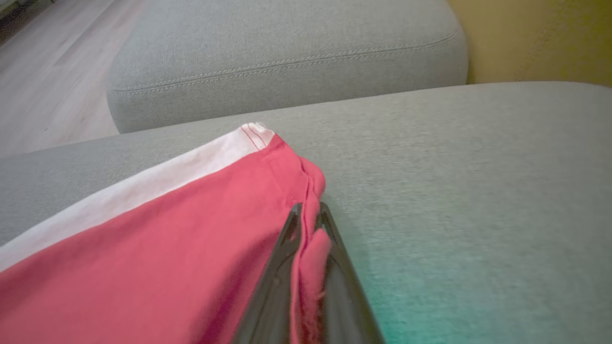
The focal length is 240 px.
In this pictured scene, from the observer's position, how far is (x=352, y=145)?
0.554ft

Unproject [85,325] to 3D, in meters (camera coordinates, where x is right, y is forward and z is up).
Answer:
(-0.105, 0.107, -0.064)

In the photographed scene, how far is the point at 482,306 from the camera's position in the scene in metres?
0.102

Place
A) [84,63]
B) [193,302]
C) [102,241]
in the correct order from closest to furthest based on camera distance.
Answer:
1. [193,302]
2. [102,241]
3. [84,63]

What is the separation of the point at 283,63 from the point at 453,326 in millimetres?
317

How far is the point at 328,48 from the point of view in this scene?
0.300 meters

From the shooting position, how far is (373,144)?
167mm

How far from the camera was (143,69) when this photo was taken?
321 mm

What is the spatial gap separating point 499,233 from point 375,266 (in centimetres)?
6.8

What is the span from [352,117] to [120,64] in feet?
1.197

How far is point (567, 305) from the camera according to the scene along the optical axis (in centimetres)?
9.9

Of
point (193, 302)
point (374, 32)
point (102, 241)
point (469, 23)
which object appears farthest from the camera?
point (469, 23)

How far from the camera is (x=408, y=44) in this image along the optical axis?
0.299 m

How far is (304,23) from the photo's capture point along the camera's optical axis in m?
0.310

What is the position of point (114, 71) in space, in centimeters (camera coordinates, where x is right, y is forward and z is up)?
(-28.3, 33.8, 17.7)

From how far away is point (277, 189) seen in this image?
13.1 centimetres

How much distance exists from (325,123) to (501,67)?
0.301 metres

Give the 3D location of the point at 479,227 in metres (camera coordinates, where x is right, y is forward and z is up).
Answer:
(0.091, 0.123, -0.019)

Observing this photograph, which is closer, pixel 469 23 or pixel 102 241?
pixel 102 241

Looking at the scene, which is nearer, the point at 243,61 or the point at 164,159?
the point at 164,159

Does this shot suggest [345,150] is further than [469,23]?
No

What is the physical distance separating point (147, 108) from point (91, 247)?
0.271 meters

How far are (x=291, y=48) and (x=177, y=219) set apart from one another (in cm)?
26.9
